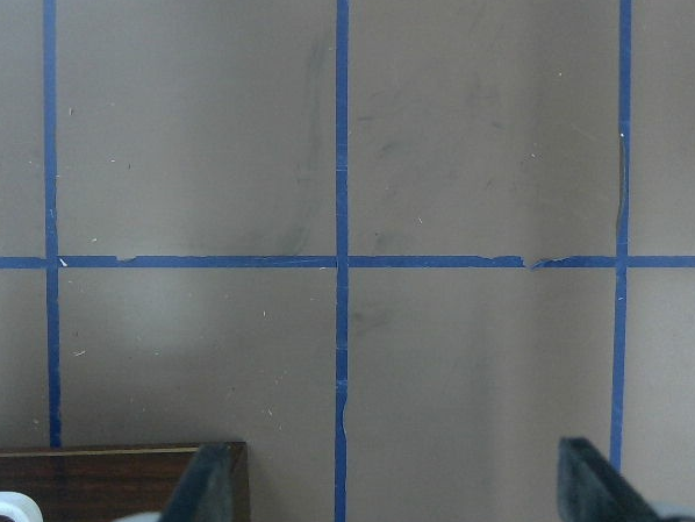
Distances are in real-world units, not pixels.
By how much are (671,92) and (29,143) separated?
1.756 feet

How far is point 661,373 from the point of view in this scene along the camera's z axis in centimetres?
46.1

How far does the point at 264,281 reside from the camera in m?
0.454

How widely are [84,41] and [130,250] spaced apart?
0.176 meters

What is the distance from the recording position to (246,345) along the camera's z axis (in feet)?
1.500

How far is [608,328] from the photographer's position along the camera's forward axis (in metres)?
0.459

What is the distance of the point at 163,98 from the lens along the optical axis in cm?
44.4

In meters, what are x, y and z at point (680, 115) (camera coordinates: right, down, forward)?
(0.279, -0.122, 0.448)

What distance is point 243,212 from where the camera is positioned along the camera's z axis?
45.0cm

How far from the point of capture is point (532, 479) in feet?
1.527

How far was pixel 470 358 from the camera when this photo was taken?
0.459 metres

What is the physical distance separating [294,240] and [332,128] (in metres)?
0.098

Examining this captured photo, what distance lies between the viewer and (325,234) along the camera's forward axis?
17.80 inches

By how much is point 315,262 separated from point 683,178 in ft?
1.044

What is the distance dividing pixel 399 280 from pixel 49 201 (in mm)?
299

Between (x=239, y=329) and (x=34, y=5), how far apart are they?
31.5cm

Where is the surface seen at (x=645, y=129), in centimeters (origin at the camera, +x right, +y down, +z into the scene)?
(24.9, -11.0, 44.9)

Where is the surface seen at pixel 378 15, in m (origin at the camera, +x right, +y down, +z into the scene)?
(0.025, -0.202, 0.441)
